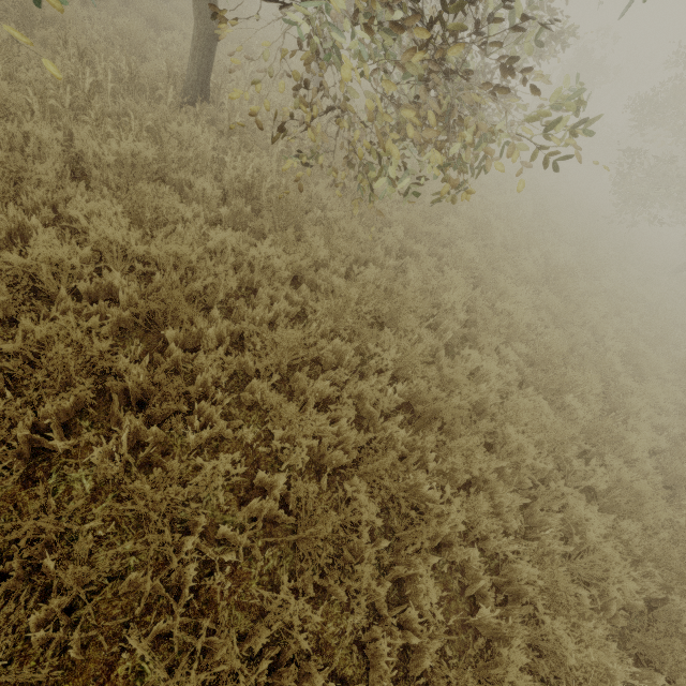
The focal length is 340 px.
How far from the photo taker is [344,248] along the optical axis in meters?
5.68

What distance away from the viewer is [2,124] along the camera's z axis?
3.99m

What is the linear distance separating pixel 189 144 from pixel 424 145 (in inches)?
151

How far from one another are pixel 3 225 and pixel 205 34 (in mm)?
5116

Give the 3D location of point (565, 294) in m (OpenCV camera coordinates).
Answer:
(5.47, -1.20, 8.44)

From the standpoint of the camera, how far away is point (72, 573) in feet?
6.75

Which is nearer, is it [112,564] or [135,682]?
[135,682]

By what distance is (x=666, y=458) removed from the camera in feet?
20.2

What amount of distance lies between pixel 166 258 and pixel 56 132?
8.93 feet

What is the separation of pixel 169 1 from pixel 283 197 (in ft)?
32.9

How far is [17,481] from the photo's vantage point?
249 cm

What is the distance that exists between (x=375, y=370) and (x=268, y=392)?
1.63 m

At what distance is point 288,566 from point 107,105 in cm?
702

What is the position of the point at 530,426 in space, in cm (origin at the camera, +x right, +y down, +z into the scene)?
(248, 110, 455)

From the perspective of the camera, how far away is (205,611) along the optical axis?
97.1 inches

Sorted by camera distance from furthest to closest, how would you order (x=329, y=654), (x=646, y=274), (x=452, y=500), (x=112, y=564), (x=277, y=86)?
(x=646, y=274) → (x=277, y=86) → (x=452, y=500) → (x=329, y=654) → (x=112, y=564)

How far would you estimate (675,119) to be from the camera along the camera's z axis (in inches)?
582

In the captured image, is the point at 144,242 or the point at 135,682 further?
the point at 144,242

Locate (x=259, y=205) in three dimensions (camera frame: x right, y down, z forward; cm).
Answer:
(-135, -224, 559)

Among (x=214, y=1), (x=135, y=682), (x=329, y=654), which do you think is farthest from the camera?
(x=214, y=1)

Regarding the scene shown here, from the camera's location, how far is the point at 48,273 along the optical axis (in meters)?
3.13

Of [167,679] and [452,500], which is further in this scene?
[452,500]

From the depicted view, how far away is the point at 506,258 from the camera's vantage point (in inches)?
329
